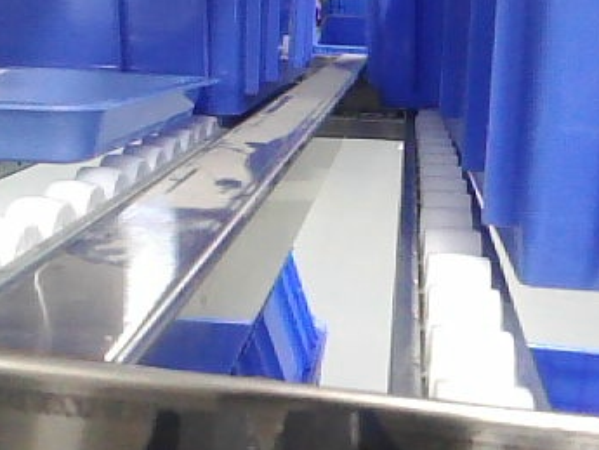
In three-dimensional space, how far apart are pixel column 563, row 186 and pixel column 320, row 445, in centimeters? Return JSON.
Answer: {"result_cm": 20.2}
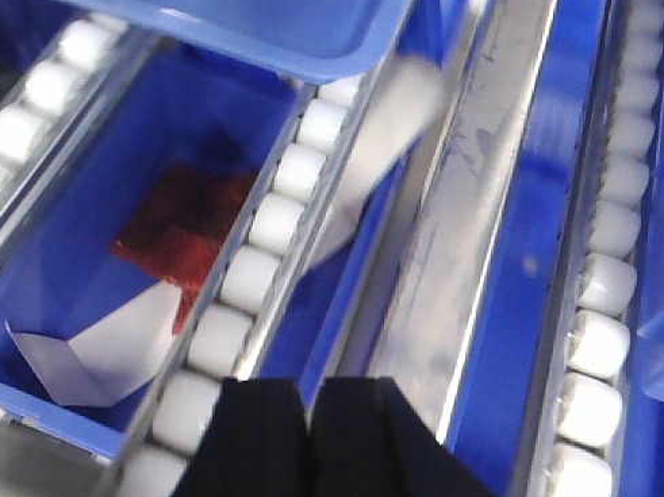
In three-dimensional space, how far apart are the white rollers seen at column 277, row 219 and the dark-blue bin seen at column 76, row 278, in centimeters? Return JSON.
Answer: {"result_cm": 56.4}
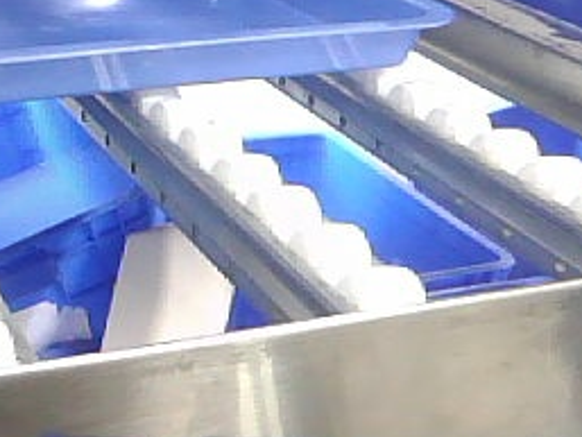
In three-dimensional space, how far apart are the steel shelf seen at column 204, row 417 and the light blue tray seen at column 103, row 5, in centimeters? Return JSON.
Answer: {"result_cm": 40.7}
